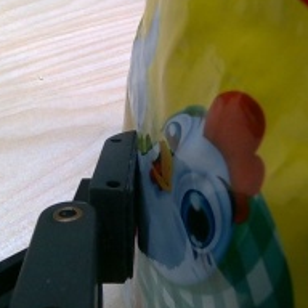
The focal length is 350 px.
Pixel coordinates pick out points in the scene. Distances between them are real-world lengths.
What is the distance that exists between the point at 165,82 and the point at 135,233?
0.128 ft

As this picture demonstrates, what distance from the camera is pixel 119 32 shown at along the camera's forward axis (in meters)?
0.244

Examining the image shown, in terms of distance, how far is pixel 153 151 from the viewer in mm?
83

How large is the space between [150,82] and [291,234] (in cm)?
5.1

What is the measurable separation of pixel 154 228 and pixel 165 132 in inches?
0.92

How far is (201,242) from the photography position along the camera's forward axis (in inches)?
2.59

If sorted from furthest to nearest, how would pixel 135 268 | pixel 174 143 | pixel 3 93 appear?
1. pixel 3 93
2. pixel 135 268
3. pixel 174 143

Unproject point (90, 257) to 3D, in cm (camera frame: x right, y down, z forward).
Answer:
(-1.1, 1.8, 6.1)

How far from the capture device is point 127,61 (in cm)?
22.3

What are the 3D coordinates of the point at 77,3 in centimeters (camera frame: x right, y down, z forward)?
(-5.6, -11.0, 25.8)

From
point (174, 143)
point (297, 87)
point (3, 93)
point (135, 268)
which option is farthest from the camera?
point (3, 93)

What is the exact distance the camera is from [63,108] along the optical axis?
0.185 metres

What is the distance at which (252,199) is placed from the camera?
0.055 m

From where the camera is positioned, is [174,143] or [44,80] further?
[44,80]

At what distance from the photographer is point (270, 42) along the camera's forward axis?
0.053m

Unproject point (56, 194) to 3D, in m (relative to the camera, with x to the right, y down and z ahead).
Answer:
(-0.041, 0.018, 0.150)

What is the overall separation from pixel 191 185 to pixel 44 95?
0.469 ft

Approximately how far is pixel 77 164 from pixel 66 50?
3.56 inches

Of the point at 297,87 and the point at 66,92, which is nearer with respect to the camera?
the point at 297,87

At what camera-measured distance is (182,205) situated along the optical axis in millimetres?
71

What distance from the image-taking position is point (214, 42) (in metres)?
0.062

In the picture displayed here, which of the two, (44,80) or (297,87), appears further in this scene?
(44,80)

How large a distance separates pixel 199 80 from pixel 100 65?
0.529 feet
